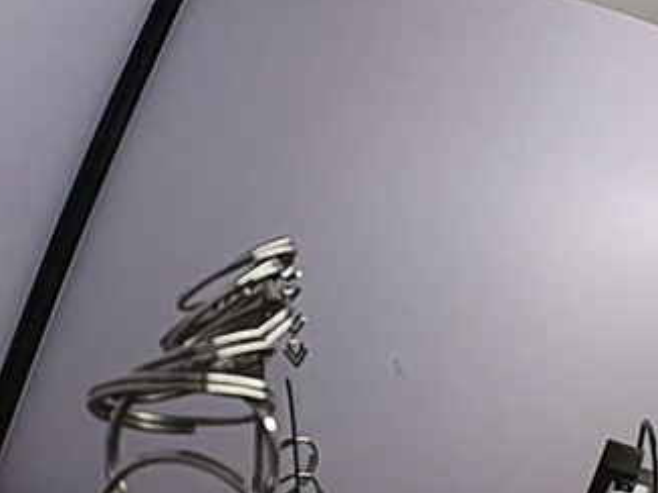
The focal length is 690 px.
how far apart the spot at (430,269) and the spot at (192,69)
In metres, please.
0.453
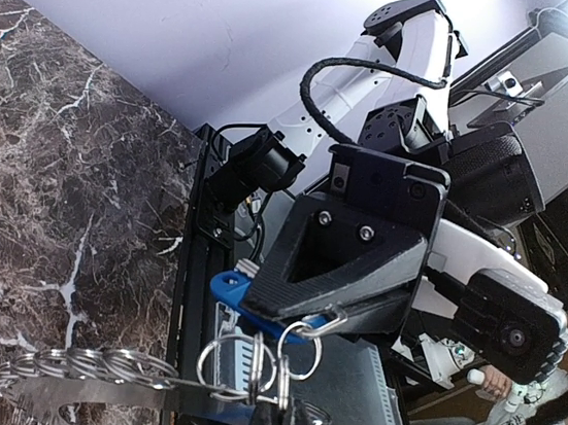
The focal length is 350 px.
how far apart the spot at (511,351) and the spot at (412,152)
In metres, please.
0.168
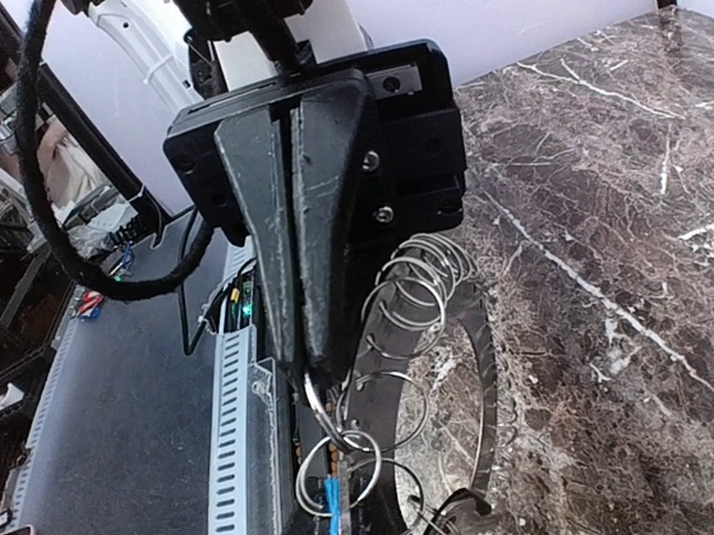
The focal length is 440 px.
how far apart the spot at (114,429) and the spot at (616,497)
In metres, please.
0.471
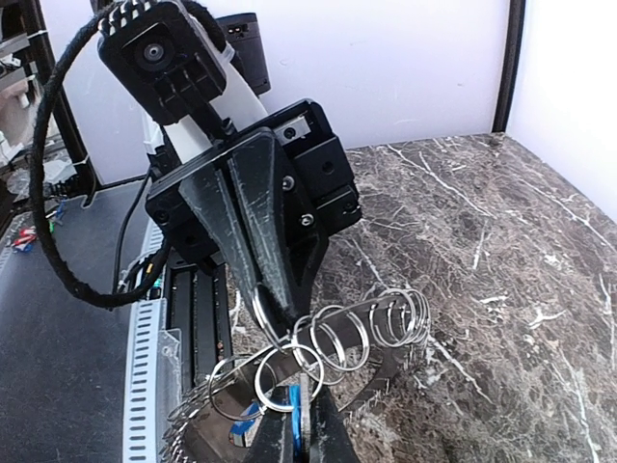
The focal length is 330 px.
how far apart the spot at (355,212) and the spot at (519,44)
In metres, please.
0.802
